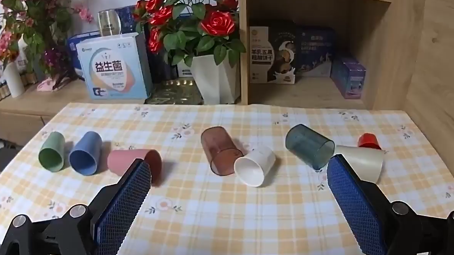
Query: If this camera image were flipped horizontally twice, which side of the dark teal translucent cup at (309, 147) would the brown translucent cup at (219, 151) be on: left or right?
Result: left
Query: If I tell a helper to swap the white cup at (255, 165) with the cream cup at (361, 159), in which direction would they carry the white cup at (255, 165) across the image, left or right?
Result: right
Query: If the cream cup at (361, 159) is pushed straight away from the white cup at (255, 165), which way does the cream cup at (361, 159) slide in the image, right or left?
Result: right
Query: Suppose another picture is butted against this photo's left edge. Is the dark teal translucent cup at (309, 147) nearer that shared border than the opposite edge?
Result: no
